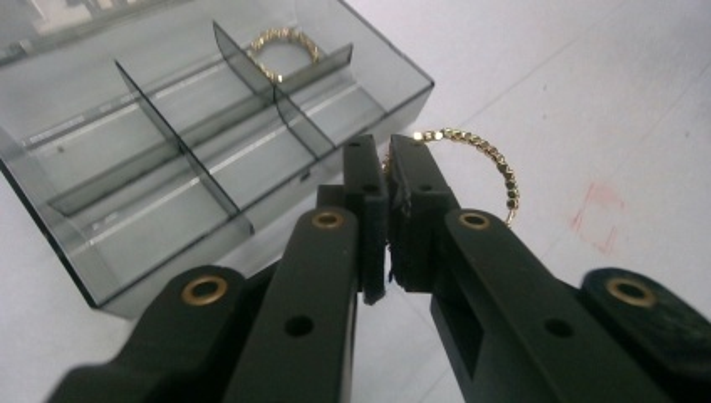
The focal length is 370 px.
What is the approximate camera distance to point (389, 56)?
20.7 cm

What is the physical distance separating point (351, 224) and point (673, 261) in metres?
0.249

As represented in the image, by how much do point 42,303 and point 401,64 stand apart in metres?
0.208

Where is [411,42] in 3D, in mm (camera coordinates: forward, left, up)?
(271, -42, 119)

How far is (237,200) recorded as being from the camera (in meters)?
0.191

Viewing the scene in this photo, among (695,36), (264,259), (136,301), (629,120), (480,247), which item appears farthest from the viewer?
(695,36)

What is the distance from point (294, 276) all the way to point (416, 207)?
34mm

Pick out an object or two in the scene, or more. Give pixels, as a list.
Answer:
- gold bead bracelet (477,151)
- smoked clear compartment box (108,277)

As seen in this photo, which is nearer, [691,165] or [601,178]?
[601,178]

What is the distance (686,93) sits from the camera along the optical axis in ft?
0.995

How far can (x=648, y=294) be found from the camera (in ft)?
0.202

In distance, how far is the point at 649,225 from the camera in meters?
0.234

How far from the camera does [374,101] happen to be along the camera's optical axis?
9.40 inches

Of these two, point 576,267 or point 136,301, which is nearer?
point 136,301

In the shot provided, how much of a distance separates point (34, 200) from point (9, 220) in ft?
0.179

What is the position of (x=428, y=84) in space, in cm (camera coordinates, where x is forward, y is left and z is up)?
(19.7, -3.9, 6.3)

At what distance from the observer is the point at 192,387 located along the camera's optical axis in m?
0.049

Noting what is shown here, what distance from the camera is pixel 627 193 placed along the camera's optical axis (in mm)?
243
